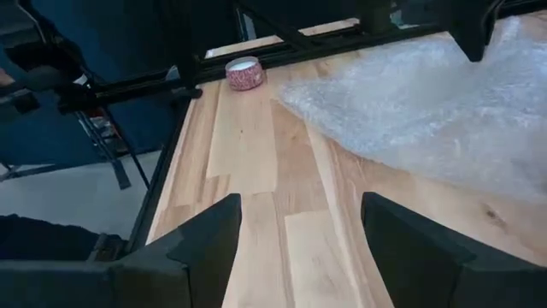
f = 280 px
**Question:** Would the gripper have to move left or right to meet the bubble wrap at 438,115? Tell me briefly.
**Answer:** Right, no doubt.

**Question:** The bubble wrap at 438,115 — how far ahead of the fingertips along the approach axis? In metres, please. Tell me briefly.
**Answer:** 0.234m.

